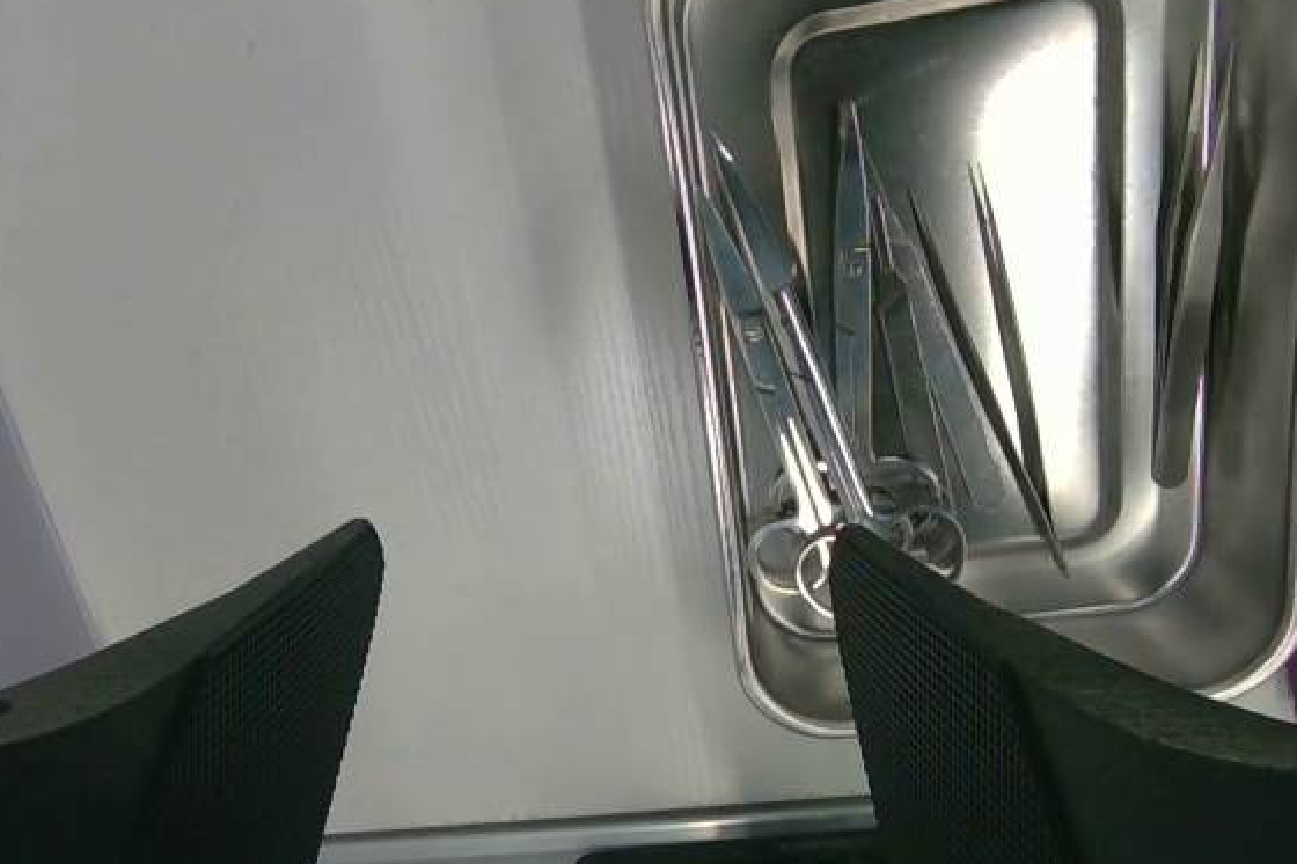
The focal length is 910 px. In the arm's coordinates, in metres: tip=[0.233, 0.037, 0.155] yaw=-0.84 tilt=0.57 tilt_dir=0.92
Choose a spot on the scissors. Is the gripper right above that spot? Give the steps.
Scissors: at (763, 302)
Going straight down, the gripper lands at: (662, 349)
Error right in the image ≈ 0.031 m
Error up in the image ≈ 0.017 m
Image right, in the arm's axes = (cos(yaw), sin(yaw)) = (cos(-0.84), sin(-0.84)) = (0.667, -0.745)
Image up, in the arm's axes = (-sin(yaw), cos(yaw)) = (0.745, 0.667)
Move = error right * image right + error up * image up = 0.031 * (0.667, -0.745) + 0.017 * (0.745, 0.667) = (0.033, -0.012) m
New position = tip + move = (0.233, 0.037) + (0.033, -0.012) = (0.266, 0.025) m
Length of the move = sqrt(0.033^2 + (-0.012)^2) = 0.035 m
Lined up (within 0.02 m)? 0.035 >= 0.02, so no
